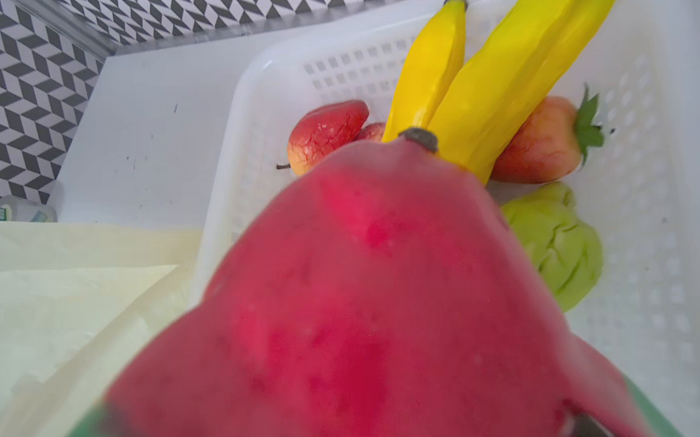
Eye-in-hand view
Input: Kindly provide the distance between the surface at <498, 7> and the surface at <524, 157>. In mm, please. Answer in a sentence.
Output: They're about 84 millimeters apart.
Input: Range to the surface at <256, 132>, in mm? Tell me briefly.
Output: 268 millimeters.
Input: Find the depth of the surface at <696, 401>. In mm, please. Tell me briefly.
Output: Roughly 132 millimeters.
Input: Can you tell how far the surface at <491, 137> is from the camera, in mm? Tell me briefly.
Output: About 182 millimeters from the camera.
